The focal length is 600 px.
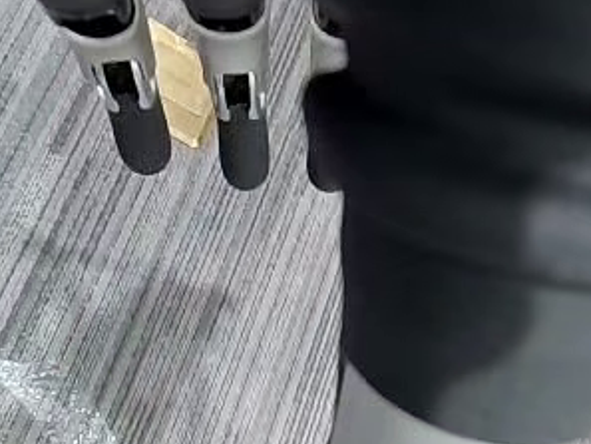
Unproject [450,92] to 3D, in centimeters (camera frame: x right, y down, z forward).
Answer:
(1.6, -1.3, 6.5)

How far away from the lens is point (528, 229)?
0.07m

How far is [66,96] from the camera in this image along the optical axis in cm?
67.9

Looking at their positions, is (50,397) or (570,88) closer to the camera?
(570,88)

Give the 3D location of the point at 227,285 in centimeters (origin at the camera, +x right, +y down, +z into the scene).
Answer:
(-7.5, 7.1, 66.6)

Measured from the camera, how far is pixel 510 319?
0.07 m

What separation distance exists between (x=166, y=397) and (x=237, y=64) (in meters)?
0.51

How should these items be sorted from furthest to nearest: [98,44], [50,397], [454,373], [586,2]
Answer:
[50,397]
[98,44]
[454,373]
[586,2]

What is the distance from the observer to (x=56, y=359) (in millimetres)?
592

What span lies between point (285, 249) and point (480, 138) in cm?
64.3

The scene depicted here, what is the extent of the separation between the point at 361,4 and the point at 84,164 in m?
0.63

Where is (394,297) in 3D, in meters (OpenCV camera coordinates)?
(0.013, 0.010, 0.078)

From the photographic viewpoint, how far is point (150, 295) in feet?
2.08

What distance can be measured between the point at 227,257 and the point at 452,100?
620 mm

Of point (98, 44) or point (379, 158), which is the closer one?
point (379, 158)

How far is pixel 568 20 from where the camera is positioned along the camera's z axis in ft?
0.19

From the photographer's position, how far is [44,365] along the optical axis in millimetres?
589

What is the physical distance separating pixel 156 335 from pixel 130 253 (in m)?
0.09

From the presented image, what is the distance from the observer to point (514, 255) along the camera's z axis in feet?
0.22

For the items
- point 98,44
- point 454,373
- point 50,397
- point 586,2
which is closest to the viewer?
point 586,2

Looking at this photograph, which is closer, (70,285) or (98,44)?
(98,44)

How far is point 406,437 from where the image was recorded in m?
0.09

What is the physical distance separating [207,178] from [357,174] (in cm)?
63.5
